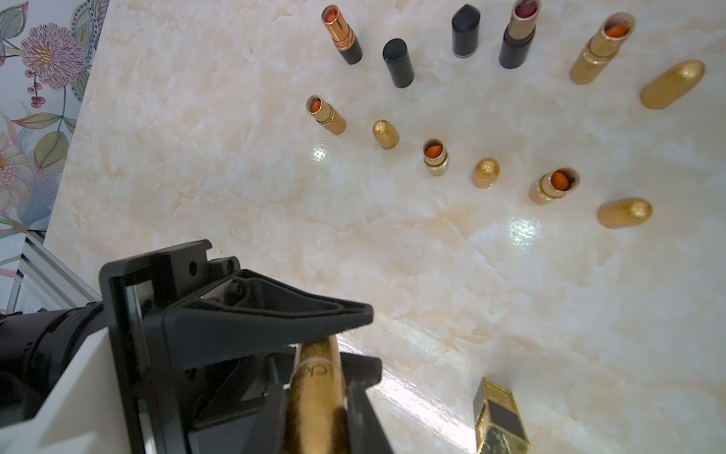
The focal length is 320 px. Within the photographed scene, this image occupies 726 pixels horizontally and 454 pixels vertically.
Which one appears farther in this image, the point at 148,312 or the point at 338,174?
the point at 338,174

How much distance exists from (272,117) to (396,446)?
0.333m

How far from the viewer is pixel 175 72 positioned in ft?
1.303

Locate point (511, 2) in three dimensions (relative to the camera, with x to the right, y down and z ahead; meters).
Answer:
(0.123, -0.178, 0.292)

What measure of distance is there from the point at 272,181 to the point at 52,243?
43.1 cm

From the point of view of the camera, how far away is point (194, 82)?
0.387 meters

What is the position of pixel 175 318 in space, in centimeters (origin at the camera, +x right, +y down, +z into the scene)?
(-6.7, 3.0, 10.5)

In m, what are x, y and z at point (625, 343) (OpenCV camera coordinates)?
(0.184, 0.078, 0.261)

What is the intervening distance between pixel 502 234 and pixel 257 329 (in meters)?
0.232

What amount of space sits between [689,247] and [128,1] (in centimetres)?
68.3

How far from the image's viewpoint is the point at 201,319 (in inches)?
4.18

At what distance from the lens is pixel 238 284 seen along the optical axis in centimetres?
14.4

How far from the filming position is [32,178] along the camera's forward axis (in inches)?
18.31

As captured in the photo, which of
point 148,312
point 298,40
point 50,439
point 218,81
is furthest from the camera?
point 218,81

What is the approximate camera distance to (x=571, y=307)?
270 mm

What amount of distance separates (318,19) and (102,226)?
408 mm

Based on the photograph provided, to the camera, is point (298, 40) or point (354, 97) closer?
point (354, 97)

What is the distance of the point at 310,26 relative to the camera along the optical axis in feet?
1.126

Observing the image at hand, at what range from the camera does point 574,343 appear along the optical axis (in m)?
0.269

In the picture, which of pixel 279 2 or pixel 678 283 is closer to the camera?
pixel 678 283

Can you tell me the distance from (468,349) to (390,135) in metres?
0.183

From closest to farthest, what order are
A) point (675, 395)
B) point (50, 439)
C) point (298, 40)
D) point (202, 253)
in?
point (50, 439) → point (202, 253) → point (675, 395) → point (298, 40)

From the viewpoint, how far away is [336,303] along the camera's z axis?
0.478 feet
